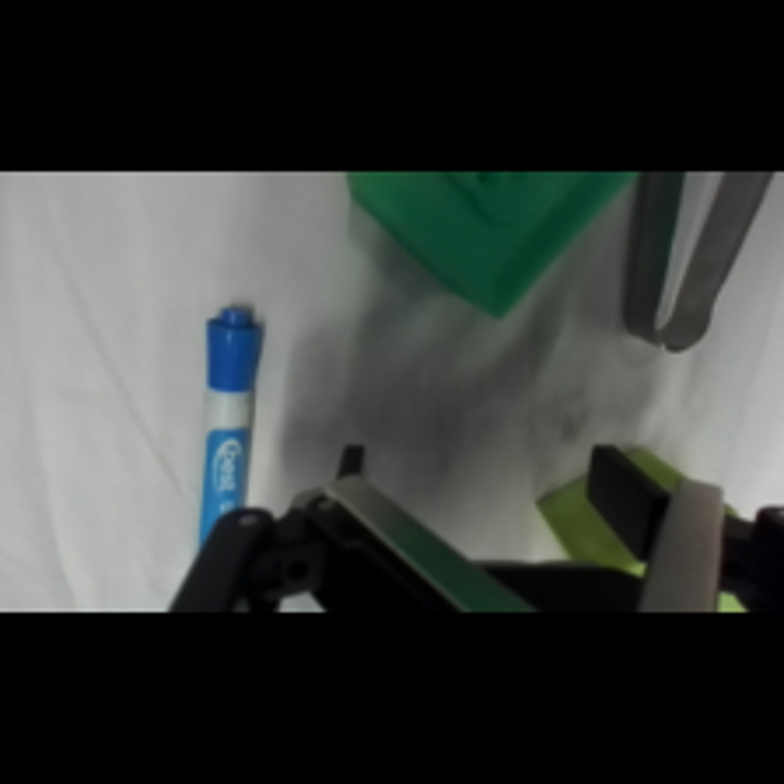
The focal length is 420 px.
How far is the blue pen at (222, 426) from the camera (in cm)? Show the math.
Real size ≈ 1.5 cm
Edge pixels: (208, 426), (249, 428)
Apparent size = √((249 − 208)² + (428 − 426)²) = 41 px
Distance = focal length × real size / apparent size = 420 × 1.5 / 41 = 15.4 cm
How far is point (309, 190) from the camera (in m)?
0.15
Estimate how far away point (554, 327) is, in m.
0.17
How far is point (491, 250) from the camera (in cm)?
11.8
